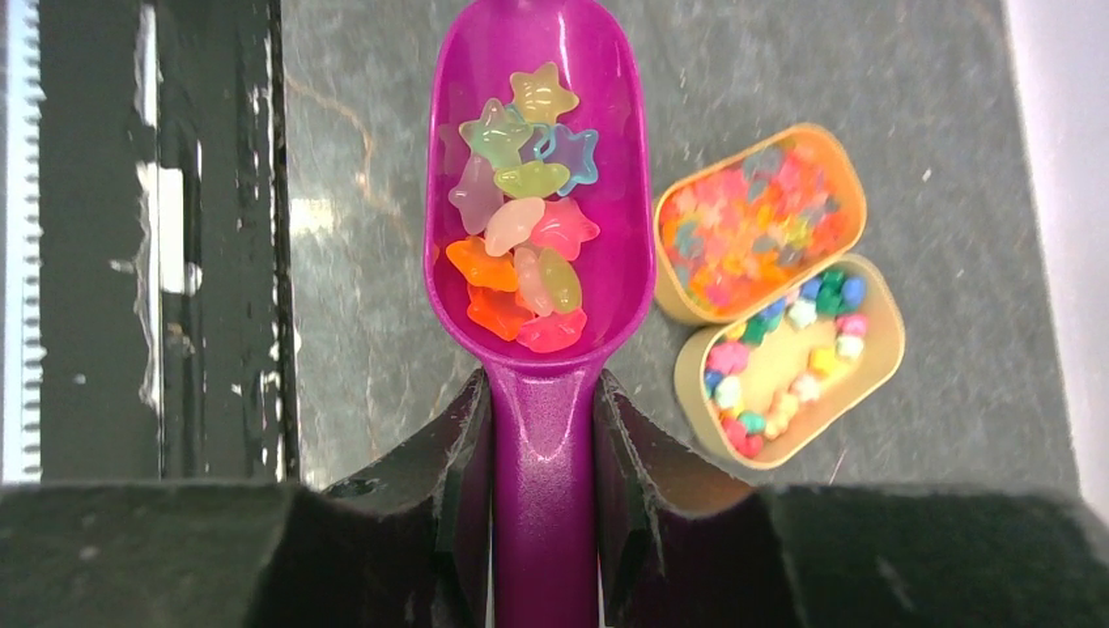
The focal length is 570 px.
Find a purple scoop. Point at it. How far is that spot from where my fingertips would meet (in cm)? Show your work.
Where the fingertips would meet: at (545, 379), depth ≈ 15.0 cm
Purple scoop: at (510, 35), depth ≈ 16.6 cm
Forward = object depth - fingertip depth = 16.6 - 15.0 = 1.6 cm
Right of the fingertips ≈ -1.1 cm
Down from the fingertips ≈ -9.9 cm
Distance = sqrt(forward^2 + right^2 + down^2) = sqrt(1.6^2 + (-1.1)^2 + (-9.9)^2) = 10.1 cm
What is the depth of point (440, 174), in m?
0.151
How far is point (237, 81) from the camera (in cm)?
33.8
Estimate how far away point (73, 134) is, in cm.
30.5
